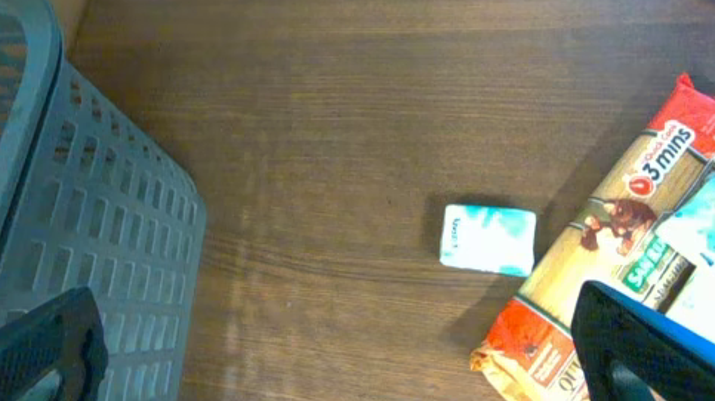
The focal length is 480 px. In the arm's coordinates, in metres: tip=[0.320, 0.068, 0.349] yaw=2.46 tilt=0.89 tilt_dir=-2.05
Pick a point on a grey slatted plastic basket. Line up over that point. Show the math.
Grey slatted plastic basket: pixel (31, 201)
Going straight down, the gripper lands at: (437, 341)
Gap right in the picture ≈ -0.189 m
Gap up in the picture ≈ 0.062 m
Picture right, in the arm's axes = (cos(yaw), sin(yaw)) = (cos(2.46), sin(2.46)) = (-0.777, 0.630)
Picture up, in the arm's axes = (-sin(yaw), cos(yaw)) = (-0.630, -0.777)
Move = gap right × picture right + gap up × picture up = -0.189 × (-0.777, 0.630) + 0.062 × (-0.630, -0.777) = (0.108, -0.167) m
New position = tip + move = (0.320, 0.068) + (0.108, -0.167) = (0.428, -0.099) m
Length of the move = √(0.108² + (-0.167)²) = 0.199 m
Lined up before the move (within 0.02 m)? 0.199 ≥ 0.02, so no
